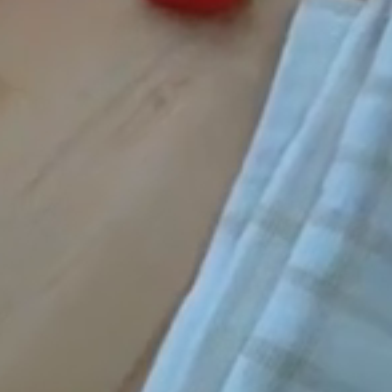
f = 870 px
distance from camera to the spot at <52, 300>:
261 millimetres
the spot at <28, 214> observed depth:
268 millimetres
estimated depth of the spot at <259, 54>:
288 millimetres
extra camera distance the spot at <102, 188> compared to the spot at <318, 358>:
41 millimetres
the spot at <217, 137> range from camera:
279 millimetres
